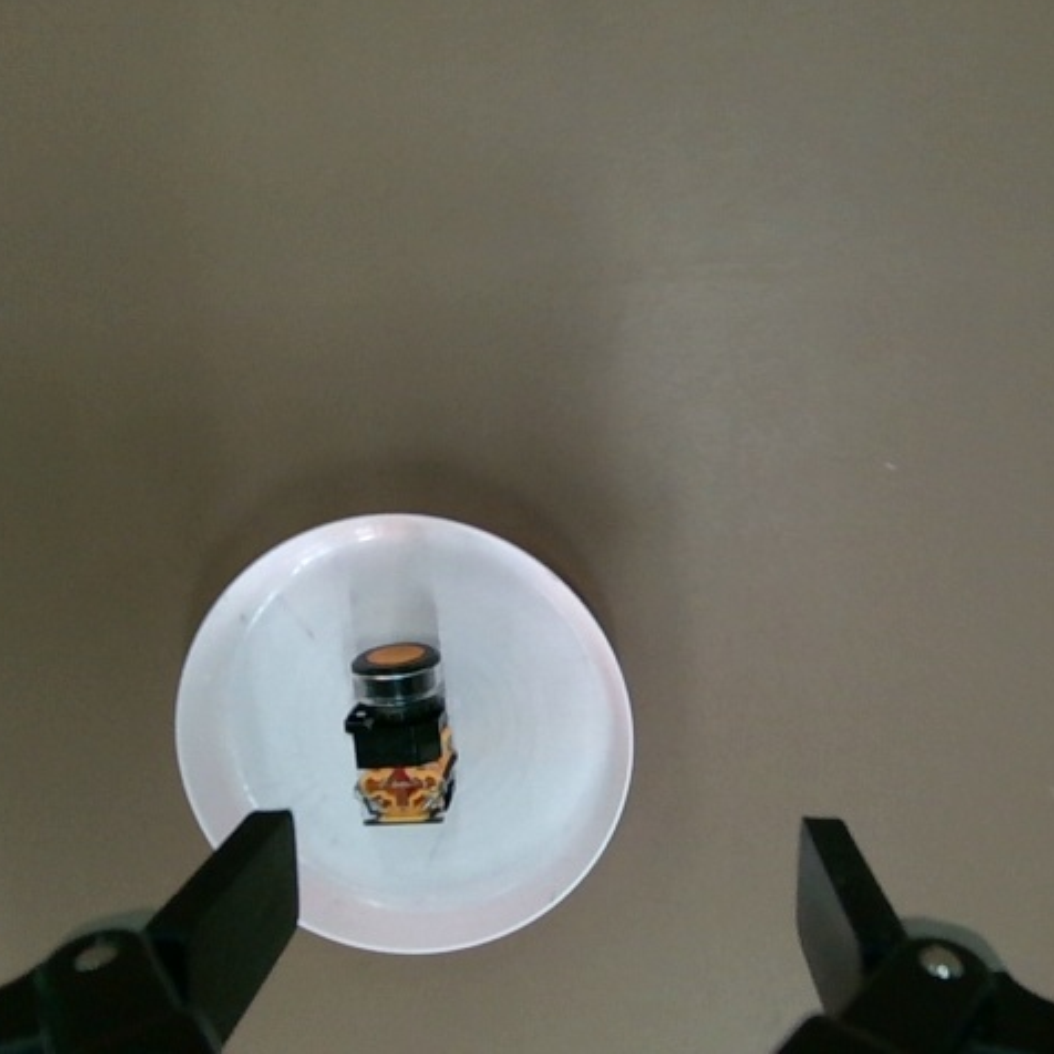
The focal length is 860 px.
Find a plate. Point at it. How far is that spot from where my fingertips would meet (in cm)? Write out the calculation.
Where the fingertips would meet: at (555, 838), depth ≈ 16.4 cm
Plate: at (534, 689), depth ≈ 35.3 cm
Forward = object depth − fingertip depth = 35.3 − 16.4 = 18.9 cm
Right of the fingertips ≈ -2.1 cm
Down from the fingertips ≈ 0.8 cm
Distance = √(forward² + right² + down²) = √(18.9² + (-2.1)² + 0.8²) = 19.0 cm
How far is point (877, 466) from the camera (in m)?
0.347
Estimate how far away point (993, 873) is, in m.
0.371
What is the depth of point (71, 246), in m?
0.336
